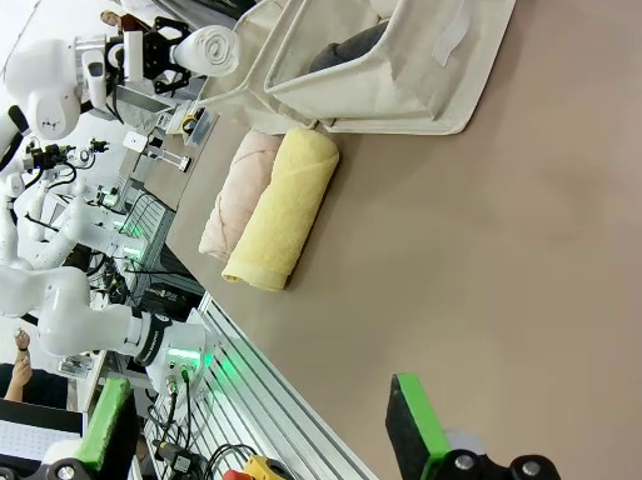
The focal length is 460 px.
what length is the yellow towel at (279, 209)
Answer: 21.2 centimetres.
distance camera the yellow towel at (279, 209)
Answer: Its depth is about 55.7 centimetres.
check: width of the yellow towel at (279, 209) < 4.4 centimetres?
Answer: No.
